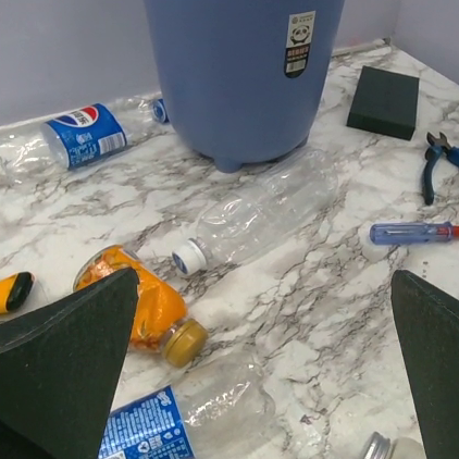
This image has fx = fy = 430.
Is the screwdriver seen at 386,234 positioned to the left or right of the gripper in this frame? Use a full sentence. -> The lateral correction needed for the screwdriver seen at 386,234 is to the right.
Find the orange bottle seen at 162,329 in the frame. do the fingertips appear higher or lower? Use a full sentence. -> The fingertips are higher in the frame.
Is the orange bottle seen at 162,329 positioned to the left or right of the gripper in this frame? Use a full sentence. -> The lateral correction needed for the orange bottle seen at 162,329 is to the left.
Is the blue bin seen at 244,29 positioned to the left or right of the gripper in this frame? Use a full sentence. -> The lateral correction needed for the blue bin seen at 244,29 is to the left.
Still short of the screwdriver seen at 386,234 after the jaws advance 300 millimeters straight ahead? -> no
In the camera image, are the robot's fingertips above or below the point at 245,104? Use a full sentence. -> The robot's fingertips appear below the point at 245,104 in the camera image.
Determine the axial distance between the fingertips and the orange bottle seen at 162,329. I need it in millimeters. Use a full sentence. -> Depth-wise, along the approach, the orange bottle seen at 162,329 lies in front of the fingers by 79 millimeters.
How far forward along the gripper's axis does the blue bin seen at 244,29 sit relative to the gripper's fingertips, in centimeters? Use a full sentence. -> In the gripper's forward direction, the gap from the tips to the blue bin seen at 244,29 measures 31.5 centimeters.
